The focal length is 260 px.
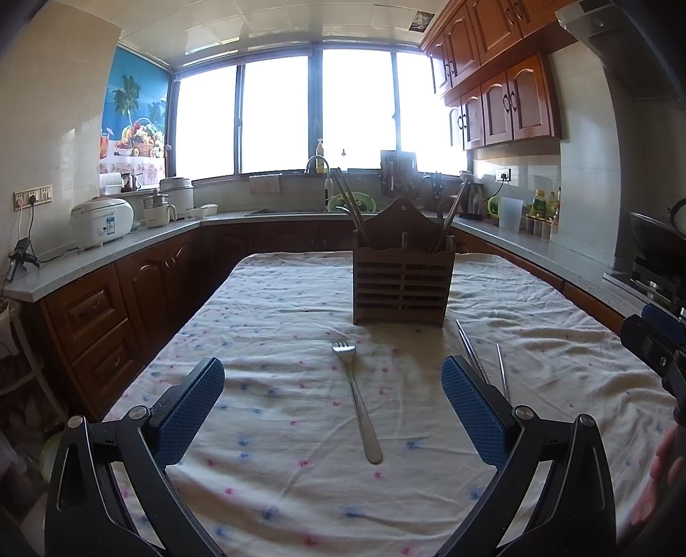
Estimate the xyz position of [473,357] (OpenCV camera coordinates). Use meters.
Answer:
(0.183, 0.097, 0.293)

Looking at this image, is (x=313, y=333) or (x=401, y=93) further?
(x=401, y=93)

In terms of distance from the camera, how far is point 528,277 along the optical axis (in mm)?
552

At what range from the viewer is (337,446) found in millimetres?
191

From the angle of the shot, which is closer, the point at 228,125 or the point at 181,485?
the point at 181,485

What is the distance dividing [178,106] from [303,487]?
2.761 metres

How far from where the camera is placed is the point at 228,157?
195.1 cm

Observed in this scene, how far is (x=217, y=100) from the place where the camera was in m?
1.767

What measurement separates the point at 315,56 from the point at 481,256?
212.2cm

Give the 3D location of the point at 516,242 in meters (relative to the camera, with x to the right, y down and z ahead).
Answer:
(0.661, -0.137, 0.766)

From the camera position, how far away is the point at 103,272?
685 millimetres

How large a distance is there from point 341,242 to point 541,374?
1247mm

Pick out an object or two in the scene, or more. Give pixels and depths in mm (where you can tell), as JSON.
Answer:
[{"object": "wrinkled white floral cloth", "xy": [266, 325], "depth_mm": 385}, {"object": "steel fork", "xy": [357, 403], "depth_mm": 240}, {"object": "slatted wooden utensil holder", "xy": [402, 285], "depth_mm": 365}, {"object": "rice cooker", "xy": [103, 223]}]

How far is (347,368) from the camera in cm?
29.2

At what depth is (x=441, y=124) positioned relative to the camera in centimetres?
176.4

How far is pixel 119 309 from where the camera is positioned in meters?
0.768

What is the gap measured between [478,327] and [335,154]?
188.9 cm

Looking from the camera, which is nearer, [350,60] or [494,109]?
[494,109]
